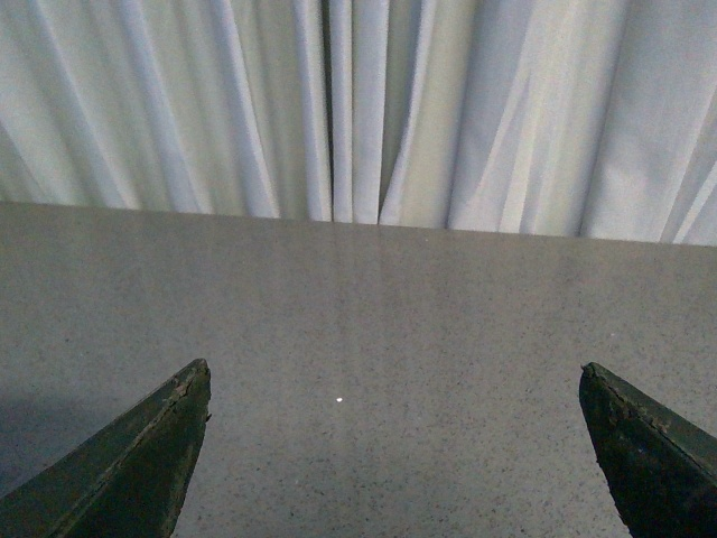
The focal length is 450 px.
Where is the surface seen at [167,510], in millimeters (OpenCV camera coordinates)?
(-35, 44, 82)

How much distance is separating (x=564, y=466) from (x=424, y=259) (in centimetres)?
31.4

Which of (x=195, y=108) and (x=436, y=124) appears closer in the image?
(x=436, y=124)

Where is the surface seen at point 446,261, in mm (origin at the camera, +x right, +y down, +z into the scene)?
(114, -16, 581)

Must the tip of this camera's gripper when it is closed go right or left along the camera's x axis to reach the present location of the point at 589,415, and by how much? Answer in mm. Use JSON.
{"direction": "right", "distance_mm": 42}

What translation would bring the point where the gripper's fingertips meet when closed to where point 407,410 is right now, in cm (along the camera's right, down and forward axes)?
(3.3, 9.3, 27.6)

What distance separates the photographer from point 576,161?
58.1cm

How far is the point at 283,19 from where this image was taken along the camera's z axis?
21.68 inches

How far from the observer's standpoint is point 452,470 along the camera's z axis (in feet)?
1.077

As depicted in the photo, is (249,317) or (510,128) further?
(510,128)

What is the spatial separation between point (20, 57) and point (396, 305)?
2.181 feet

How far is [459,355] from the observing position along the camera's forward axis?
0.430 m

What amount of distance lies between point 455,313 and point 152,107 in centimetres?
52.2

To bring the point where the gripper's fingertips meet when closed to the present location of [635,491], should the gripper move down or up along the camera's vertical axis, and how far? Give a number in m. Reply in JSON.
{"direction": "down", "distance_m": 0.017}

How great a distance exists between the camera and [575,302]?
1.626 feet

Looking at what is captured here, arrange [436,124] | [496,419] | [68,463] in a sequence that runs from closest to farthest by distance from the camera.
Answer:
[68,463], [496,419], [436,124]

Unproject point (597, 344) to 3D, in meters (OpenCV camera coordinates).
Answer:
(0.235, 0.069, 0.436)

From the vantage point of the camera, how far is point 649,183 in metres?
0.542

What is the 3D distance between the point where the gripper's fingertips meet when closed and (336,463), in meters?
0.266

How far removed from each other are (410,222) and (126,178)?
474 mm

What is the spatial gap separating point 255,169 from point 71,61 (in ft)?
0.967

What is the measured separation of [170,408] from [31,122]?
2.742 feet

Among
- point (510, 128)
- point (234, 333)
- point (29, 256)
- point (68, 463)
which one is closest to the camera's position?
point (68, 463)

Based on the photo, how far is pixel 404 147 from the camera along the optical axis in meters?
0.590

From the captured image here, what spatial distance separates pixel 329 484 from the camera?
1.056 feet

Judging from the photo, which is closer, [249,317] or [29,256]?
[249,317]

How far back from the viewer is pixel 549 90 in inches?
20.44
